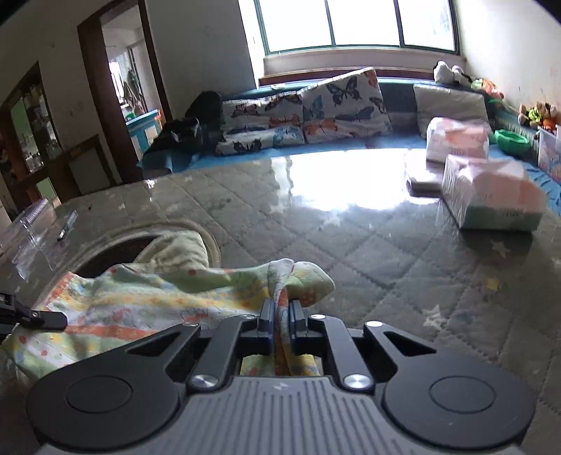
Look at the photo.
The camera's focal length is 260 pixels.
Q1. Camera distance of the small cloth garment at <147, 305> in centimeters?
A1. Close to 20.2 centimetres.

Q2. depth of the gray quilted table cover at <351, 252>
Use centimeters.
A2. Somewhere near 24.5 centimetres.

Q3. Looking at this photo, what's the depth of the surface at <281, 49> in centimeters?
A3. Looks like 211.1 centimetres.

Q4. Give me the range from the camera to the surface at <306, 183>. Use centimeters.
A4. 37.6 centimetres, roughly.

Q5. Can you tell me which is farther away, the surface at <502, 254> or the surface at <349, 118>?
A5. The surface at <349, 118> lies farther out.

Q6. Check which of the surface at <210, 81> and the surface at <486, 278> is farther from the camera.
A6. It would be the surface at <210, 81>.

Q7. What's the length of the vector from the surface at <502, 254> to the small cloth garment at <147, 305> in centimeters?
A7. Just about 34.7 centimetres.

